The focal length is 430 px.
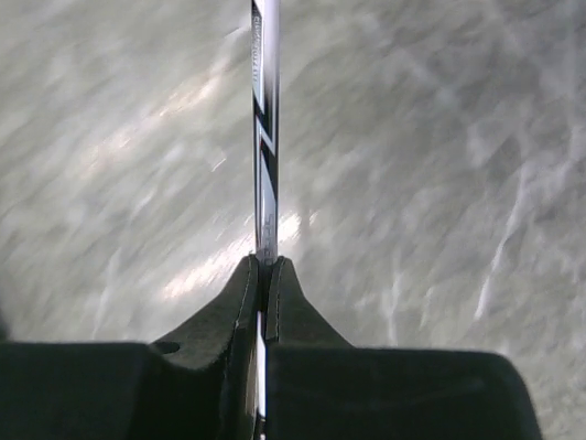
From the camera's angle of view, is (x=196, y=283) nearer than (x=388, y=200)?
No

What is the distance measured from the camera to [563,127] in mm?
185

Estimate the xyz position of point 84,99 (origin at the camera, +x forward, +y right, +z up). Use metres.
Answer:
(0.205, -0.101, 0.058)

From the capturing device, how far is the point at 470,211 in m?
0.205

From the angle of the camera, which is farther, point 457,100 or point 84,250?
point 84,250

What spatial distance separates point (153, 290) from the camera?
0.802 ft

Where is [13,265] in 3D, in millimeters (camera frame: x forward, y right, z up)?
(250, -165, -27)

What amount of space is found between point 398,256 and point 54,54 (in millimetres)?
191

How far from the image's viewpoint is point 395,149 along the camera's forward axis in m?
0.197

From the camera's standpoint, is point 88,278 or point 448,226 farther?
point 88,278

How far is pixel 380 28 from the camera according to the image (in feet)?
0.585

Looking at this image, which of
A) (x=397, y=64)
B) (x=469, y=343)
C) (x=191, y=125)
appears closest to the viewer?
(x=397, y=64)

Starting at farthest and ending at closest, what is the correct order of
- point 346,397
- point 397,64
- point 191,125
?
point 191,125 → point 397,64 → point 346,397

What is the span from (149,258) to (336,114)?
0.127m

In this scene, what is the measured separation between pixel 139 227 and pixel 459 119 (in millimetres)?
167

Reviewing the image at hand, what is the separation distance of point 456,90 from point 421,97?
1.5 centimetres

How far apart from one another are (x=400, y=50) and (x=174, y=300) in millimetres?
174

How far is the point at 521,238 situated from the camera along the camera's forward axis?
207 millimetres

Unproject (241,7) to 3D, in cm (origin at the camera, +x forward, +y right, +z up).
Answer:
(18.1, -2.2, 9.0)

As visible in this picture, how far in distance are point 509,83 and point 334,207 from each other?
9.2 cm

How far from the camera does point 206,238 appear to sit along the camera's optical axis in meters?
0.227

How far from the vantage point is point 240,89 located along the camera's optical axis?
0.195 metres

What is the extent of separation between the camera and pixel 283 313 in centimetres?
9.4
